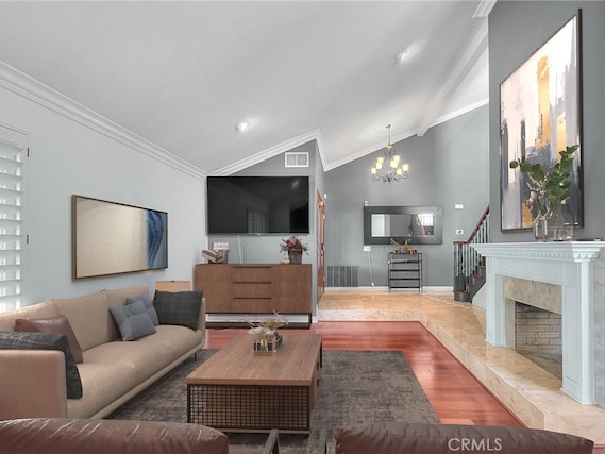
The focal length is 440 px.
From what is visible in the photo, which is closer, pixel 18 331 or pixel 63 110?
pixel 18 331

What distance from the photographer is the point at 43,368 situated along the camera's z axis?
242cm

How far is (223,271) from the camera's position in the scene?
273 inches

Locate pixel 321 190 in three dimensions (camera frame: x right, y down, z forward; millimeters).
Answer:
(408, -764, 9382)

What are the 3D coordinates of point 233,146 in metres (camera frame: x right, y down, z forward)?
(-1.01, -1.18, 6.55)

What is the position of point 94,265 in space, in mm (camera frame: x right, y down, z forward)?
(-1939, 357, 4210)

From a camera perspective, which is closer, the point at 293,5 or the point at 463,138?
the point at 293,5

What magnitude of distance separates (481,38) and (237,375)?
506cm

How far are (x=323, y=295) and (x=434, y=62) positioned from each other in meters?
5.24

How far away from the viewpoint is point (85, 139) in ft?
13.4

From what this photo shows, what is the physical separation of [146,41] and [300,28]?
1.36 meters

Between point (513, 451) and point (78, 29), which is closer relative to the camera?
point (513, 451)

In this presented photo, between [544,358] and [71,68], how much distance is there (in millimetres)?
4791

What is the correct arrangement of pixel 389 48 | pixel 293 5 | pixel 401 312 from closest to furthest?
pixel 293 5
pixel 389 48
pixel 401 312

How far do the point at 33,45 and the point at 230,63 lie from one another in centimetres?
163

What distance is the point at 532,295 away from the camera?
399cm

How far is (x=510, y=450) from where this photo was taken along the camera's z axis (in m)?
1.11

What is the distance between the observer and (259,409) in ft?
10.4

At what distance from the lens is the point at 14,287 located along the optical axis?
3255 mm

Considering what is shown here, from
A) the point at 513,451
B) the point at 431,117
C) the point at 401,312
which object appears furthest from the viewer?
the point at 431,117

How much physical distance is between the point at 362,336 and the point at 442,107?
474 centimetres

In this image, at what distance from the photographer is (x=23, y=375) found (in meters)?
2.42

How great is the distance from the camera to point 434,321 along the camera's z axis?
20.4ft
